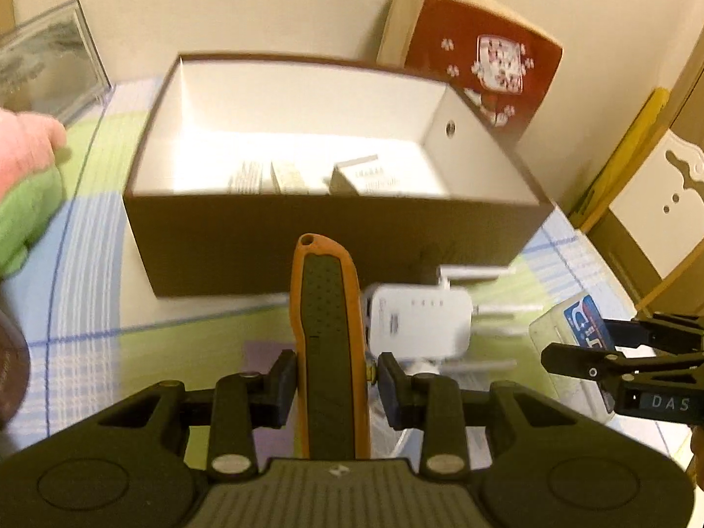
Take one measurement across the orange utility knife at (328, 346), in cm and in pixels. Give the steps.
Real span ≈ 2.9 cm
Opposite edges: (295, 348), (365, 345)
Span in the image = √((365 − 295)² + (348 − 345)²) = 70 px
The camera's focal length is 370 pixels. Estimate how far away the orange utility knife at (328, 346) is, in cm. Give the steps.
Distance = focal length × real span ÷ span in the image = 370 × 2.9 ÷ 70 = 15.3 cm
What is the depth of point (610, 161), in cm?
125.2
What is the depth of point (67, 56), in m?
0.342
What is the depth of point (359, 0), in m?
0.515
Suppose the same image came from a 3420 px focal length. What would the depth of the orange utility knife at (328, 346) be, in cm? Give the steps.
Distance = focal length × real span ÷ span in the image = 3420 × 2.9 ÷ 70 = 141.7 cm
